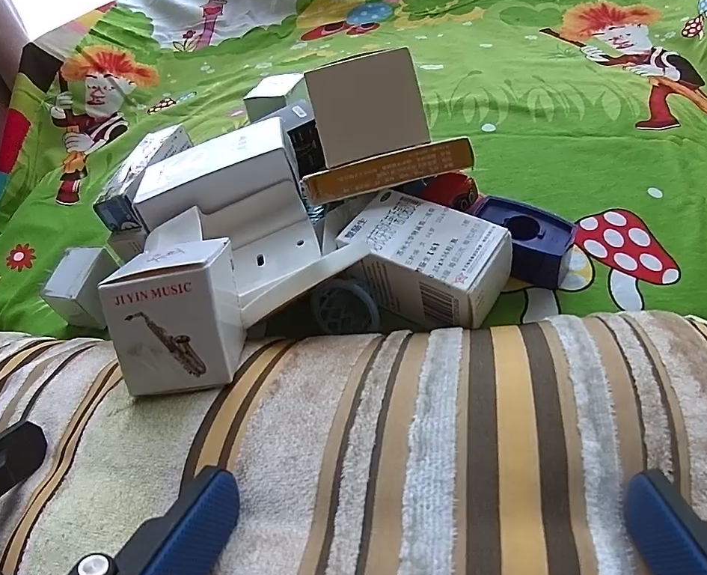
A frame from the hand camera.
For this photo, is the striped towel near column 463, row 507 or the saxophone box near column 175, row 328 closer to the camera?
the striped towel
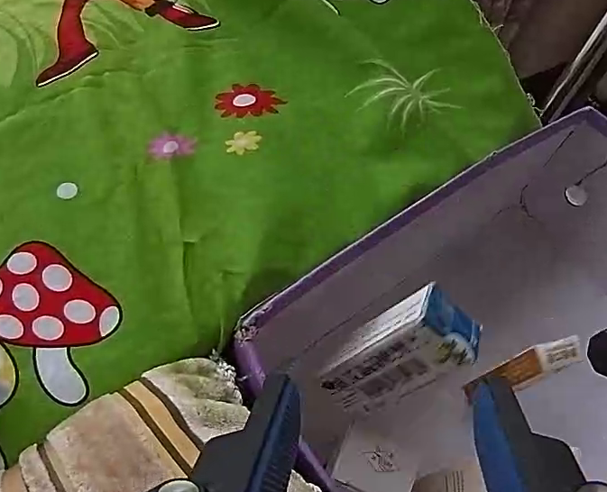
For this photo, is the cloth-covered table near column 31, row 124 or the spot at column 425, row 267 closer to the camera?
the cloth-covered table near column 31, row 124
